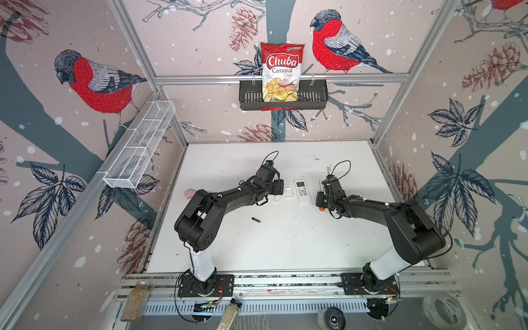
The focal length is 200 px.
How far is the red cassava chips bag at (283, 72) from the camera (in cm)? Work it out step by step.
Edge pixels: (283, 42), (283, 102)
Actual span ≈ 24.3 cm
Span in pixels = 102 - 42 = 60 px
Distance = focal length * actual span / span in pixels = 200 * 24.3 / 60 = 81.0 cm
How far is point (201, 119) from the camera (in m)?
1.145
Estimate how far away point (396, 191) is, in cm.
106.4
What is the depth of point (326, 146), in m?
1.287
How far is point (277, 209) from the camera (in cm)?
95.7
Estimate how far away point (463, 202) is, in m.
0.699
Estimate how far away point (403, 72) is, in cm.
93.5
